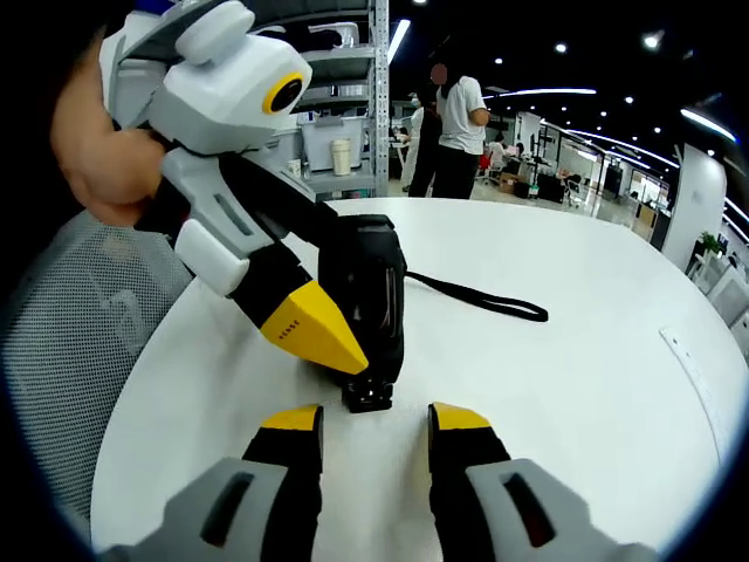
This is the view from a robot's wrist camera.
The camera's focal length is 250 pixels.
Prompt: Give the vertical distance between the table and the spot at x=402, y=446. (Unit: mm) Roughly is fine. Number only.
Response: 0

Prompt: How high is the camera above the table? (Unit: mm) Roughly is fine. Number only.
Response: 135

